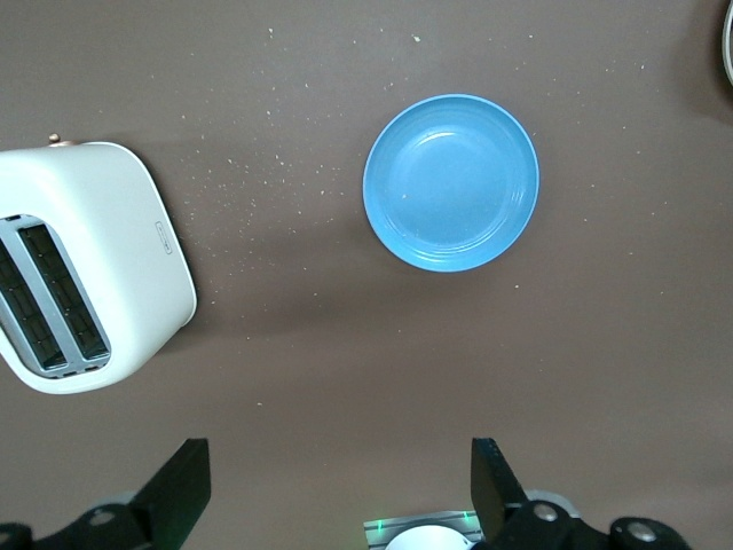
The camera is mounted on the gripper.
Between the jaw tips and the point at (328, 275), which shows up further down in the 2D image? The jaw tips
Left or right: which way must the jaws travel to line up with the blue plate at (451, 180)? Right
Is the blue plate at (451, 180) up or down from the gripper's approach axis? Up
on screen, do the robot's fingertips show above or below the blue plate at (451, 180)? Below
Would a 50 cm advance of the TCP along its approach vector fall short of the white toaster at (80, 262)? No
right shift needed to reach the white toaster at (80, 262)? No
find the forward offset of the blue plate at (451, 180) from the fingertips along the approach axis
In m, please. 0.362 m
